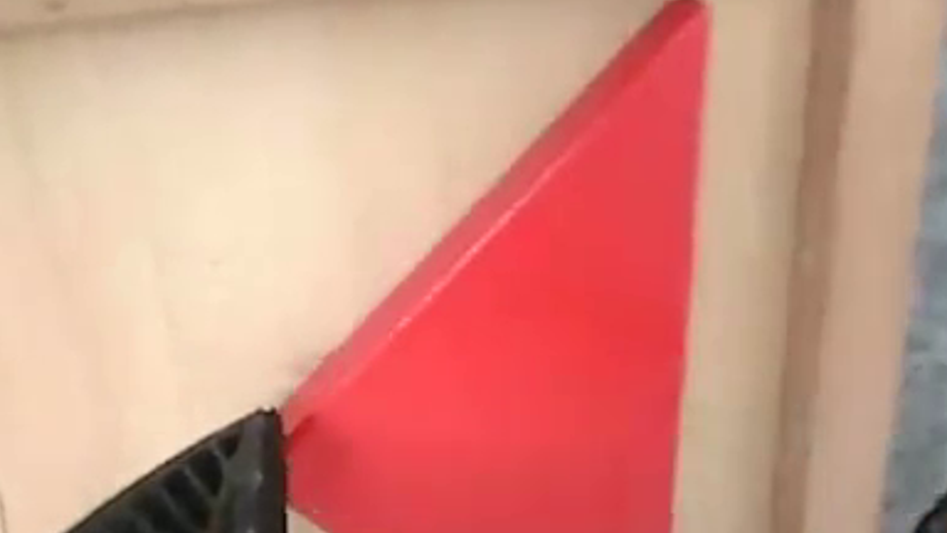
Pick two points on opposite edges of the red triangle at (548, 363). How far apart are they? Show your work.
Real size: about 3.8 cm
Endpoints: (336, 348), (685, 374)
Apparent size = sqrt((685 - 336)^2 + (374 - 348)^2) = 350 px
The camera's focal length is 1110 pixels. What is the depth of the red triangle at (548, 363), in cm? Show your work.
Distance = focal length * real size / apparent size = 1110 * 3.8 / 350 = 12.1 cm
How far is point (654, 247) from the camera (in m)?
0.11
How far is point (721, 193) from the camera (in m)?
0.12
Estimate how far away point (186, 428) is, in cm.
12.9
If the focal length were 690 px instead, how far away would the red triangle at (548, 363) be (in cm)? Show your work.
Distance = focal length * real size / apparent size = 690 * 3.8 / 350 = 7.5 cm
